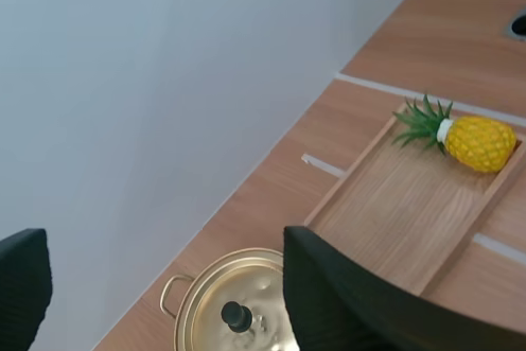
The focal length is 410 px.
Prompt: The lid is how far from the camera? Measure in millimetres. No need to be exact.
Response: 418

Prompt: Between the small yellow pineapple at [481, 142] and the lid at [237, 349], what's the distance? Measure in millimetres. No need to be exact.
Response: 343

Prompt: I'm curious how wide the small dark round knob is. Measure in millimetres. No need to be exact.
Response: 34

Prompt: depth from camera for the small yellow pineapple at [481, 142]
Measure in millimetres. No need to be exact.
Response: 445

